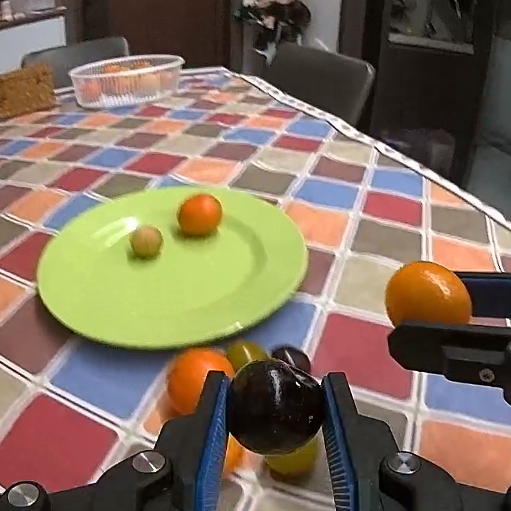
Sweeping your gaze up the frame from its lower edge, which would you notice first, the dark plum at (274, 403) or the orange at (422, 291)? the dark plum
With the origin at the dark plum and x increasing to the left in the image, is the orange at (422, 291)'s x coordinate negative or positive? negative
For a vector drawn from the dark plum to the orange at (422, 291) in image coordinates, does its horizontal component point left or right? right
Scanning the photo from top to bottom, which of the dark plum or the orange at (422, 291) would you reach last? the dark plum
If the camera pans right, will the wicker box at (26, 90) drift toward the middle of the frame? no
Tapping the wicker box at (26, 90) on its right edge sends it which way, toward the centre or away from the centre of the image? away from the centre
